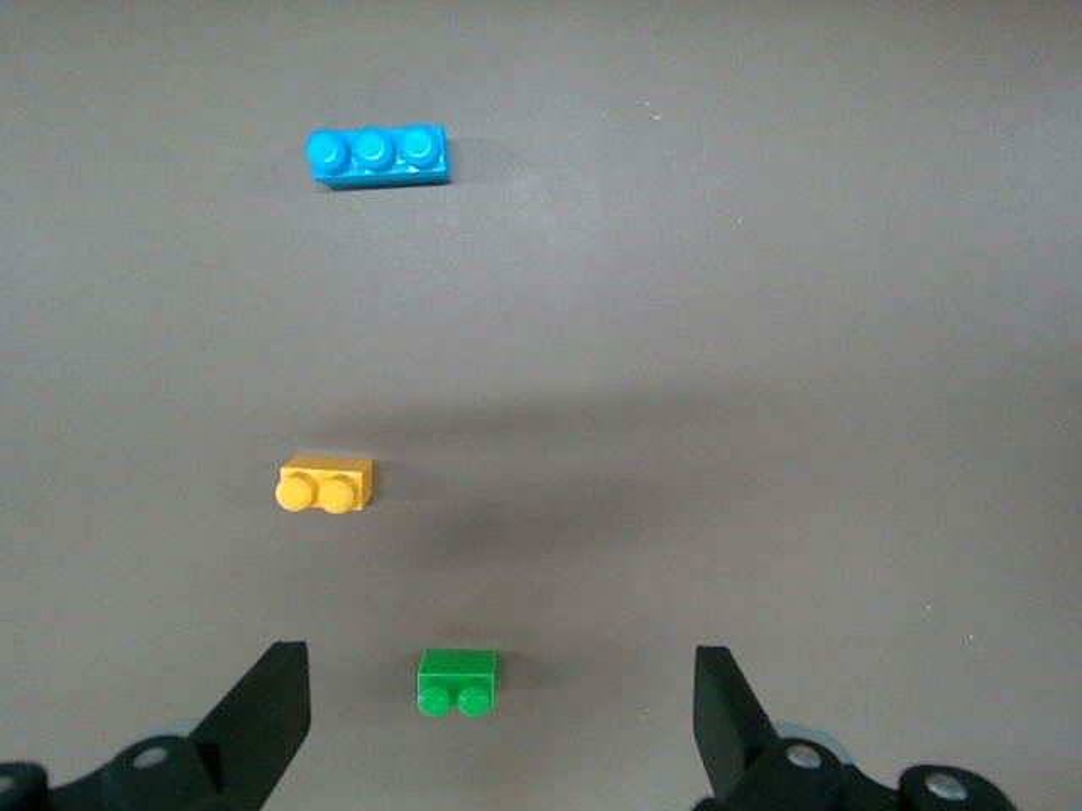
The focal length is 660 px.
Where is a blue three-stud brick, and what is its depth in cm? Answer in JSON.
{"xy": [379, 156], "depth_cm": 44.6}
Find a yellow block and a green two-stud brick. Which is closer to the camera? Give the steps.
Yellow block: pixel (325, 487), depth: about 48.5 cm
Green two-stud brick: pixel (460, 683), depth: about 53.5 cm
Compare the depths: 48.5 < 53.5
Closer: yellow block
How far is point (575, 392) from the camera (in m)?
0.533
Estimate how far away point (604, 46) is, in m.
0.484
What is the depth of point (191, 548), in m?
0.544
